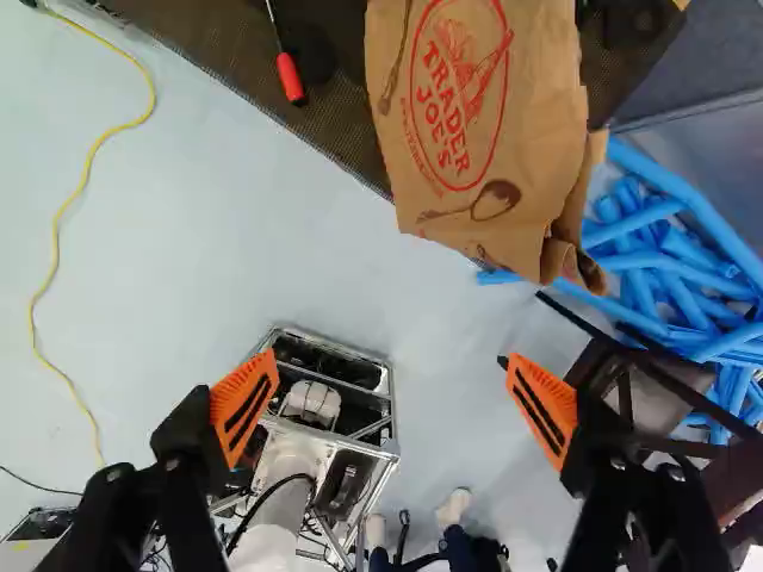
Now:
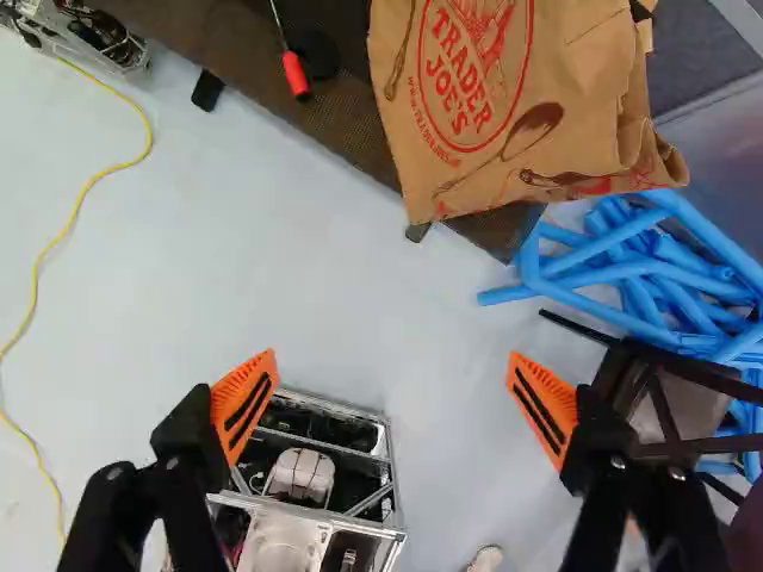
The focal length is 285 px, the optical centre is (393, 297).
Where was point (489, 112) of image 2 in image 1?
[467, 162]
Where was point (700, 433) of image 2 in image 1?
[664, 421]
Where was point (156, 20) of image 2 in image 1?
[149, 13]
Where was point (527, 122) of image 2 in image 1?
[495, 189]
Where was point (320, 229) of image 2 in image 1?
[324, 200]
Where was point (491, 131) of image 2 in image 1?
[468, 180]
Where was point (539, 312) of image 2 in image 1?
[536, 294]
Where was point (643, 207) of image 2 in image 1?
[660, 196]
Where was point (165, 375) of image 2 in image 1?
[182, 330]
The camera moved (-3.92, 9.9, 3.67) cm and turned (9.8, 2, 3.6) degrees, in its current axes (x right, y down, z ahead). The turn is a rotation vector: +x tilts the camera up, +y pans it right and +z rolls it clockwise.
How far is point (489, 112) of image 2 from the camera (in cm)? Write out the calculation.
In image 1: (467, 162)
Lens distortion: small
With the camera's turn undone = (467, 162) rotated by (-9.8, -2, -3.6) degrees = (446, 215)
Disparity in y = 215 - 112 = 103 px
Pixels from centre = 215 - 297 = -82 px
Depth = (focal length * move down - pixels from centre * move ahead) / disparity = (285 * 9.9 - (-82) * 3.67) / 103 = (2821.5 - (-300.94)) / 103 = 3122.44 / 103 = 30.3 cm
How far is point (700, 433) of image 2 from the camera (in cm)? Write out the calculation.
In image 1: (664, 421)
Lens distortion: too large to triangulate
Depth by eye: about 85.0 cm
